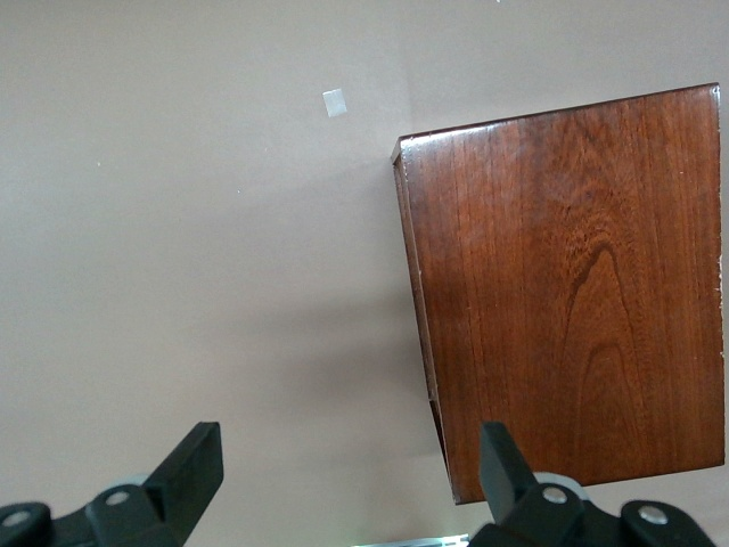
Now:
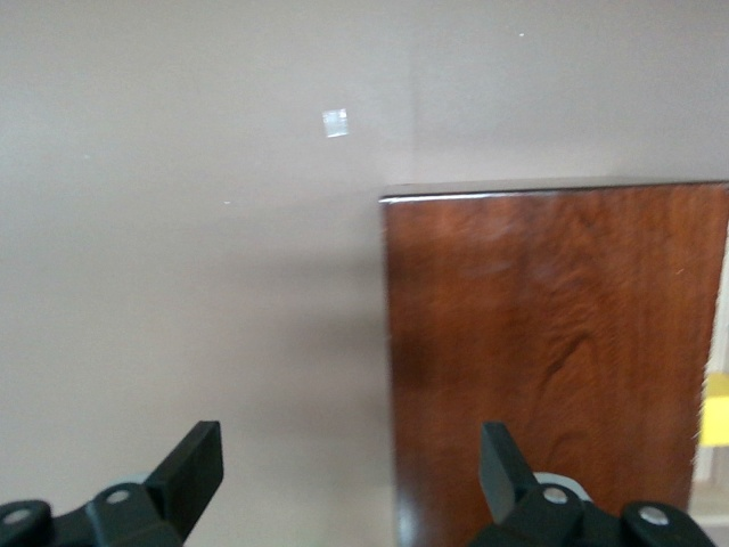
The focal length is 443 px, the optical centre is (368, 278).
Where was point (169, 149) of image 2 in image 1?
[178, 147]
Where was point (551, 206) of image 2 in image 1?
[556, 127]
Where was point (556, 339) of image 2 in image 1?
[577, 252]
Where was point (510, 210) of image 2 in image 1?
[519, 134]
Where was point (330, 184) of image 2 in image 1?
[337, 161]
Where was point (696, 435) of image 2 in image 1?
[720, 329]
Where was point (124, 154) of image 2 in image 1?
[135, 157]
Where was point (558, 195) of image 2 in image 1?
[561, 115]
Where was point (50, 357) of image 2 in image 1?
[77, 369]
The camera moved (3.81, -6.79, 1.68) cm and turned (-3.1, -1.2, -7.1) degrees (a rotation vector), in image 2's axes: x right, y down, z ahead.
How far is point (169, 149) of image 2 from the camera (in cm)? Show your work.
Match in image 1: (178, 147)
Lens distortion: small
Without the rotation = (178, 147) rotated by (3.1, 1.2, 7.1) degrees = (205, 99)
Disparity in y = 99 - 149 = -50 px
Pixels from centre = 99 - 278 = -179 px
Depth = (focal length * move down - pixels from centre * move ahead) / disparity = (443 * (-6.79) - (-179) * 1.68) / (-50) = (-3007.97 - (-300.72)) / (-50) = -2707.25 / (-50) = 54.1 cm
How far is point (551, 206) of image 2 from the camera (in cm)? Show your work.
Match in image 1: (556, 127)
Lens distortion: small
Without the rotation = (556, 127) rotated by (3.1, 1.2, 7.1) degrees = (590, 124)
Disparity in y = 124 - 206 = -82 px
Pixels from centre = 124 - 278 = -154 px
Depth = (focal length * move down - pixels from centre * move ahead) / disparity = (443 * (-6.79) - (-154) * 1.68) / (-82) = (-3007.97 - (-258.72)) / (-82) = -2749.25 / (-82) = 33.5 cm
